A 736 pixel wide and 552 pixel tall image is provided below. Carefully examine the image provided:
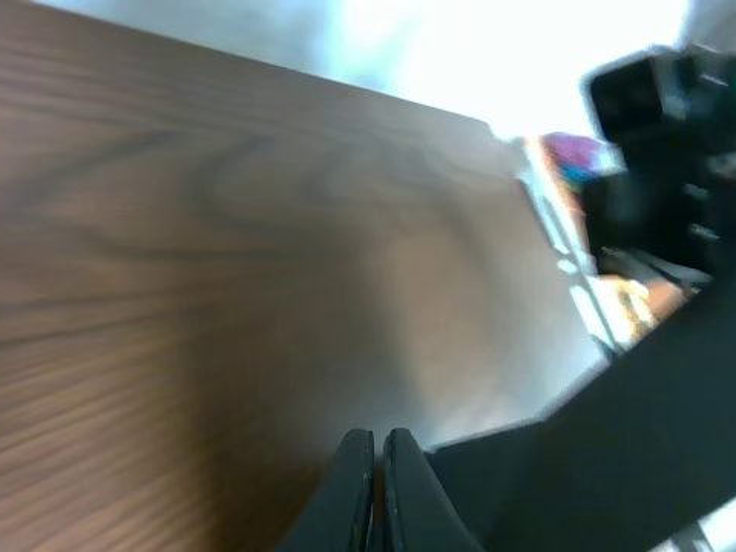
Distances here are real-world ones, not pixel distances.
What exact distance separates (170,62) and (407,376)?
0.261m

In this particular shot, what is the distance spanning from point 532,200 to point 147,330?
3.069 ft

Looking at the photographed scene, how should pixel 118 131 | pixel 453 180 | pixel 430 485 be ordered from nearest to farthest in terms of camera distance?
pixel 430 485 → pixel 118 131 → pixel 453 180

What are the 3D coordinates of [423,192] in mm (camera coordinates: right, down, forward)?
(61, -91, 544)

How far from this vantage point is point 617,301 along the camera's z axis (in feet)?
4.397

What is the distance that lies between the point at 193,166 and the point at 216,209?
2.7cm

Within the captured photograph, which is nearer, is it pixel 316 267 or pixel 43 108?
pixel 43 108

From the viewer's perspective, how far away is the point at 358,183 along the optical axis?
0.429 m

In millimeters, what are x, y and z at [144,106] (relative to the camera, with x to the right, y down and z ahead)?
(-120, -91, 269)

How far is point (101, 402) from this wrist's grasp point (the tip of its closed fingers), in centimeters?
14.1

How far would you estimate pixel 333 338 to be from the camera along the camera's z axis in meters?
0.320

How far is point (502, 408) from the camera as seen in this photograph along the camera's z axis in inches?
18.97

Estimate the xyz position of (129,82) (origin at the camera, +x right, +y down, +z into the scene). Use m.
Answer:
(-0.128, -0.104, 0.268)

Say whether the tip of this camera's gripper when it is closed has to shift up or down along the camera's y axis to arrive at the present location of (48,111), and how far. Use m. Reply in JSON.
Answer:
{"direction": "up", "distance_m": 0.107}

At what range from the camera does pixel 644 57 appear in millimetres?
263

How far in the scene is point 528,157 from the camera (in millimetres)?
1178

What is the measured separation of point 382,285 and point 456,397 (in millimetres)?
115

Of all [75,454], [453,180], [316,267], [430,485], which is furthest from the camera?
[453,180]

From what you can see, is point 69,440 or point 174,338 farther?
point 174,338

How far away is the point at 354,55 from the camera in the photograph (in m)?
0.458

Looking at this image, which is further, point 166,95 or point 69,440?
point 166,95

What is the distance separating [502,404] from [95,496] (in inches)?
15.29

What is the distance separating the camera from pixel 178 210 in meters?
0.259

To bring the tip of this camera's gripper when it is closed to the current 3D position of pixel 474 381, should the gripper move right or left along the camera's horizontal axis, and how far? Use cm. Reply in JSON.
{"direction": "right", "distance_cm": 9.8}

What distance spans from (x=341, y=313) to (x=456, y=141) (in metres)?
0.469

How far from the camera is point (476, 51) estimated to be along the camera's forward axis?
0.601m

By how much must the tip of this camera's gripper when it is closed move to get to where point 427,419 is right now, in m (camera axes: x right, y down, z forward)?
(0.043, 0.072, 0.273)
